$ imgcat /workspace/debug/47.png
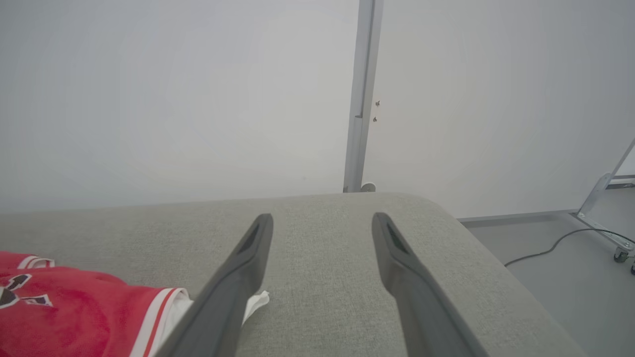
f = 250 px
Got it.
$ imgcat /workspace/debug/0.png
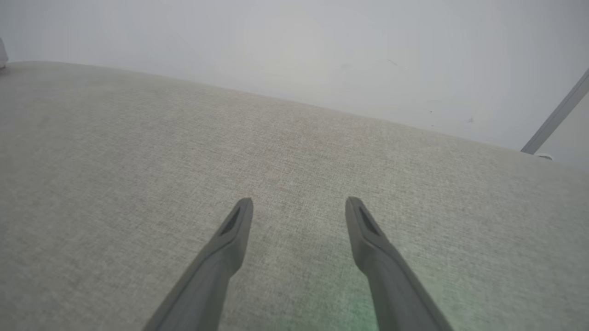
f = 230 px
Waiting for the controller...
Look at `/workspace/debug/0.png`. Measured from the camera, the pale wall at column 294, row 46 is 38.2 cm away.
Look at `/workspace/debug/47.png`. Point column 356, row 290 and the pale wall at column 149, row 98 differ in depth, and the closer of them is point column 356, row 290.
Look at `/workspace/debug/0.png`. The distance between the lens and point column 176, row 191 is 14.9 cm.
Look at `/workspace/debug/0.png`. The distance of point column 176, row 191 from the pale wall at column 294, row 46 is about 32.8 cm.
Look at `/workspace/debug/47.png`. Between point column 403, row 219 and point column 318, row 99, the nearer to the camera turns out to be point column 403, row 219.
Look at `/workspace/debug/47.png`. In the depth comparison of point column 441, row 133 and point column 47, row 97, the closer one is point column 47, row 97.
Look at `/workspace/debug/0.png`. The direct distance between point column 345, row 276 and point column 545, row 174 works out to 22.8 cm.
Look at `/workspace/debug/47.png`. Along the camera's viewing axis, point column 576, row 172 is 84.7 cm out.
